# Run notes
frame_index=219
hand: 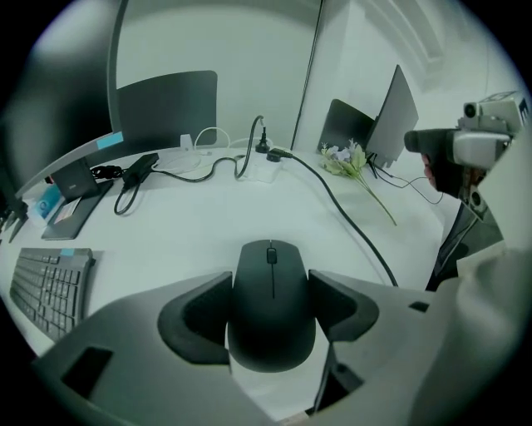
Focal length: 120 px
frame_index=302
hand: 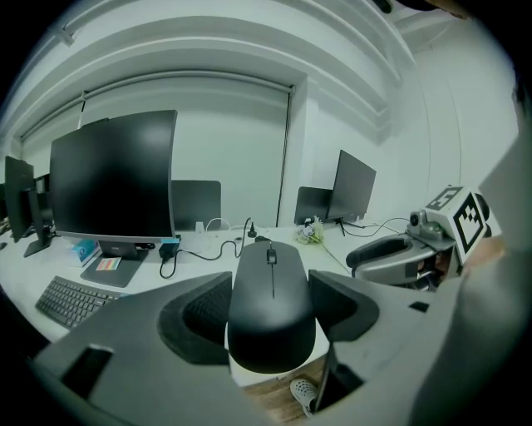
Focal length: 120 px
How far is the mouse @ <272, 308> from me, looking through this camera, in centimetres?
6.6cm
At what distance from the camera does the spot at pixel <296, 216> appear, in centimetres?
73.6cm
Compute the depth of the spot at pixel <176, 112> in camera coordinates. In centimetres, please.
20.5cm
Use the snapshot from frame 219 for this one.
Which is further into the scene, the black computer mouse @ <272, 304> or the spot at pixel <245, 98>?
the spot at pixel <245, 98>
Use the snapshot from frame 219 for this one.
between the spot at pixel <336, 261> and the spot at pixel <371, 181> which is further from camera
the spot at pixel <371, 181>
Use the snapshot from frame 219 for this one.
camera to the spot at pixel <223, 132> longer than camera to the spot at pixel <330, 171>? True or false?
true
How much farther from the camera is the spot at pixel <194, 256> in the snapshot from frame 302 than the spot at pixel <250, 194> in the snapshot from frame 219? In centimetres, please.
16.1cm
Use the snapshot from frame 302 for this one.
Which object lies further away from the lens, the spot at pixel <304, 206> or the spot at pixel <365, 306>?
the spot at pixel <304, 206>
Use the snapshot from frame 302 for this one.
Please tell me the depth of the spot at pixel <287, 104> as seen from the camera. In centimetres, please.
77.2cm
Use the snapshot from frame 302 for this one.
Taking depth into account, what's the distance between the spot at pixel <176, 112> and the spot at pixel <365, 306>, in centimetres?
40.8cm
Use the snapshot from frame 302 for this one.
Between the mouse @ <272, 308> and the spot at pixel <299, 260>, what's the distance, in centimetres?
4.7cm
